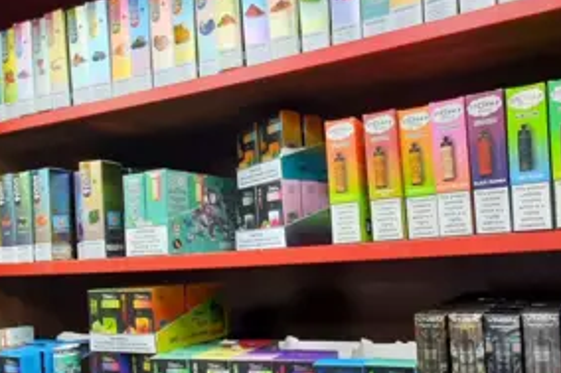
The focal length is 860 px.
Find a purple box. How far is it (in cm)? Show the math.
Position in the image: (488, 162)
Opposite edges: (484, 93), (494, 231)
Apparent size = √((494 − 484)² + (231 − 93)²) = 138 px
True size ≈ 13.1 cm
Distance = focal length × true size / apparent size = 860 × 13.1 / 138 = 81.6 cm
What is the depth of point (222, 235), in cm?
105.8
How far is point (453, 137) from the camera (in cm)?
82.7
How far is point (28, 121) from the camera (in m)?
1.093
